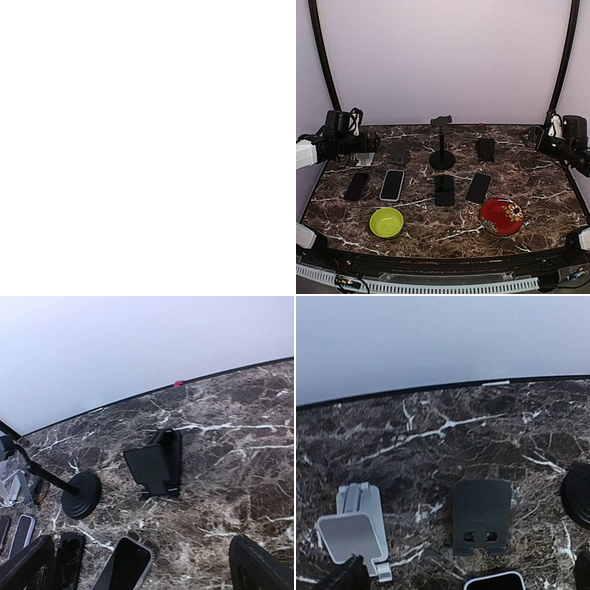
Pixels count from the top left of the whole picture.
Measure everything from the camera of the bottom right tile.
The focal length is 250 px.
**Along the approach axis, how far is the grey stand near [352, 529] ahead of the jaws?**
roughly 11.9 centimetres

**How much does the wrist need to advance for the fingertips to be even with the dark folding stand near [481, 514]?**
roughly 16.5 centimetres

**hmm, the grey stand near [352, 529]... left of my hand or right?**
left

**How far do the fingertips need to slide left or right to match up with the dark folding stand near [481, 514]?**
1.3 centimetres right

